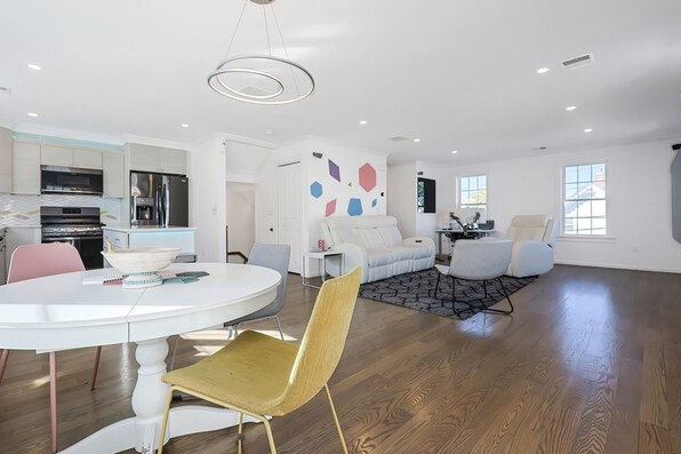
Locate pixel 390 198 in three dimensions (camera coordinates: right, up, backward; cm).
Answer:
(132, 76, -843)

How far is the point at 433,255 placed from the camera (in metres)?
6.29

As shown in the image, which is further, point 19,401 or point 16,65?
point 16,65

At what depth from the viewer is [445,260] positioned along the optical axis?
7.52m

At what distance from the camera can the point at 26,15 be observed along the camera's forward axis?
87.2 inches

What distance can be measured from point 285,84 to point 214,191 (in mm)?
2759

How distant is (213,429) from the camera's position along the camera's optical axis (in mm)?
1559

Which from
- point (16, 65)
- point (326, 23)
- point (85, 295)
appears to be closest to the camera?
point (85, 295)

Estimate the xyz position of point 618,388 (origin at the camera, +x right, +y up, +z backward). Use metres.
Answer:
(1.69, -0.98, -1.93)

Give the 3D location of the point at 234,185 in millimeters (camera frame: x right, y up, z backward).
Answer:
(-2489, 969, -7447)

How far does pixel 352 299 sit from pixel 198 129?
489 centimetres

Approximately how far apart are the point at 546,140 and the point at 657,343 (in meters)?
4.35

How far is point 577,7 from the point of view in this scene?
2173 millimetres

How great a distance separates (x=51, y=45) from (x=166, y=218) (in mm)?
3446

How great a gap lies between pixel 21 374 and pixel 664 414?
3.86 meters

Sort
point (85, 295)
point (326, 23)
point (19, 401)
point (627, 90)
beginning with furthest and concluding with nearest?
1. point (627, 90)
2. point (326, 23)
3. point (19, 401)
4. point (85, 295)

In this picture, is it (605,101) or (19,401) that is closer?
(19,401)

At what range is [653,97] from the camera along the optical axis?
3.86 m

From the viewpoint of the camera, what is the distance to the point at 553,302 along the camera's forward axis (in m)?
3.86

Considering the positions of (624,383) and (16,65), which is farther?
(16,65)

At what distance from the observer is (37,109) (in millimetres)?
4086

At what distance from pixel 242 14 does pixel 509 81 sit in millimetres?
2716

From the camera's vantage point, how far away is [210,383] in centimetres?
110
